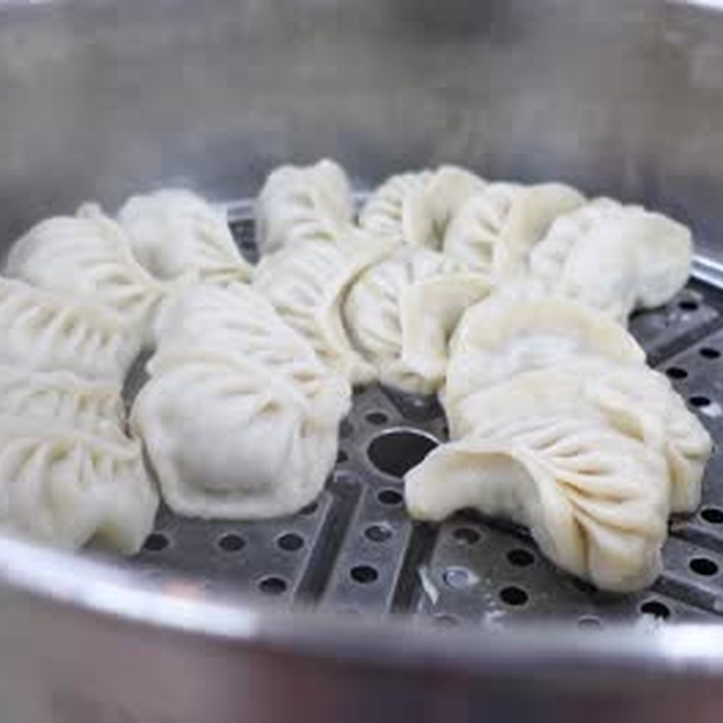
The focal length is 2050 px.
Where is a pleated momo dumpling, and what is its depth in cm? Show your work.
Pixel: (557, 494)
Edge pixels: (428, 455), (666, 524)
Size in the image = √((666 − 428)² + (524 − 455)²) = 248 px
Actual size ≈ 7.1 cm
Depth = focal length × actual size / size in the image = 2050 × 7.1 / 248 = 58.7 cm
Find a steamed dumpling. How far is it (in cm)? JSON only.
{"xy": [42, 486], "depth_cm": 58.0}
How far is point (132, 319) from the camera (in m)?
0.664
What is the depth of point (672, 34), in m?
0.718
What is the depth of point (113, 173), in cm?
73.9
